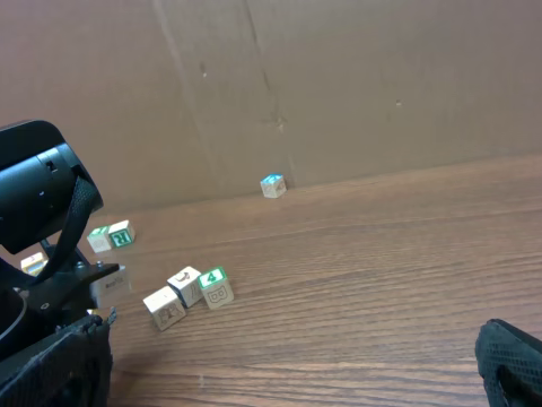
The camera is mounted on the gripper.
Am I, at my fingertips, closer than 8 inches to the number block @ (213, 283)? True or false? false
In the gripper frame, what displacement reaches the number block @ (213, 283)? left by 3.8 inches, down by 6.8 inches, forward by 9.9 inches
